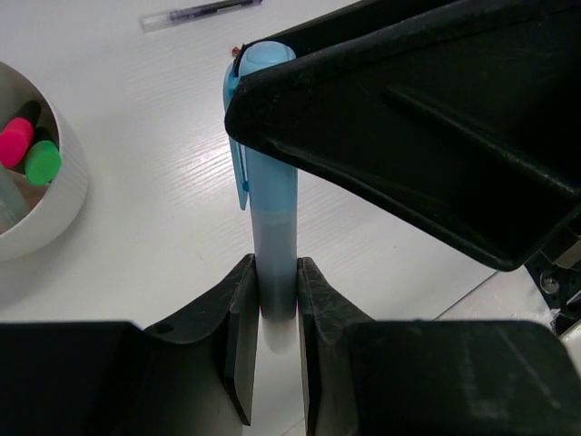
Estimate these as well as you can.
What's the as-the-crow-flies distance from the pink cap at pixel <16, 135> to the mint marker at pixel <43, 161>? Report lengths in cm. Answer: About 2.1 cm
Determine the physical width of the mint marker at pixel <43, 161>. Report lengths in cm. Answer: About 2.2 cm
